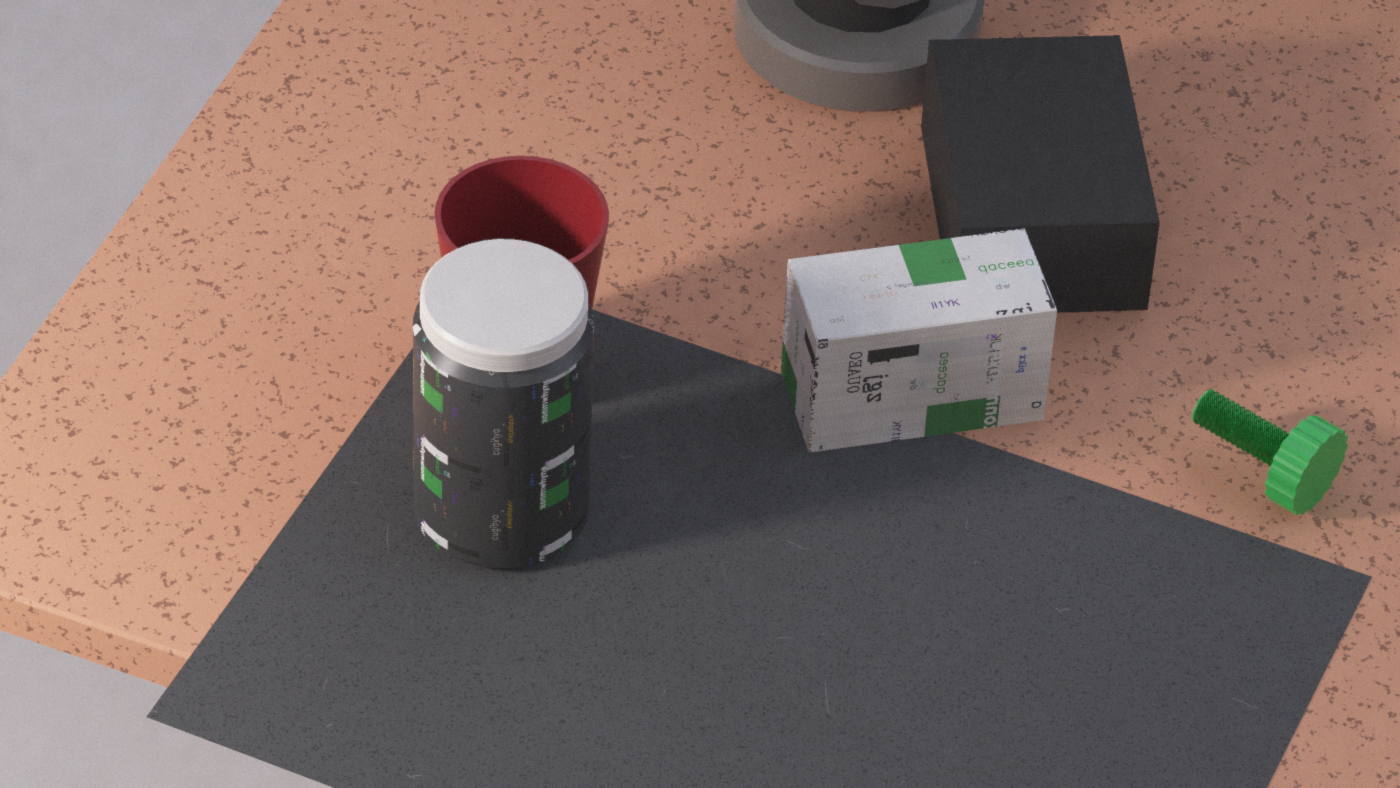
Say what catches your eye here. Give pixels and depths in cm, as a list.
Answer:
- box [917,339]: 249.9 cm

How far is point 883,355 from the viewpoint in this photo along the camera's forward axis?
2.502m

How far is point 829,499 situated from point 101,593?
0.363m

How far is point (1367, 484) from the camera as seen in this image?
2539 mm

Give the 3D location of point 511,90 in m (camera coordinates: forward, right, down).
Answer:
(2.727, -0.102, -0.164)

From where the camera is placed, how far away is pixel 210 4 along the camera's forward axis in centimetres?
388.7

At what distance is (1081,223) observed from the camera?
101.40 inches

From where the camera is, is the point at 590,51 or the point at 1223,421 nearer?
the point at 1223,421

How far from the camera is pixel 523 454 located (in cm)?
241.4

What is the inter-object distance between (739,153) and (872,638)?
1.163ft

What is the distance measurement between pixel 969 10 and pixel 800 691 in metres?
0.478

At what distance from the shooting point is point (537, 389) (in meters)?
2.386

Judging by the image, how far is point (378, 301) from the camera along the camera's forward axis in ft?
8.553

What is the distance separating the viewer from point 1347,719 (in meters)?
2.426

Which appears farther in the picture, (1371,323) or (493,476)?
(1371,323)

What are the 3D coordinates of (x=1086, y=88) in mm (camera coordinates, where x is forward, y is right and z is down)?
(2650, 203, -160)

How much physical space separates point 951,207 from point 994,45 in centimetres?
11.4
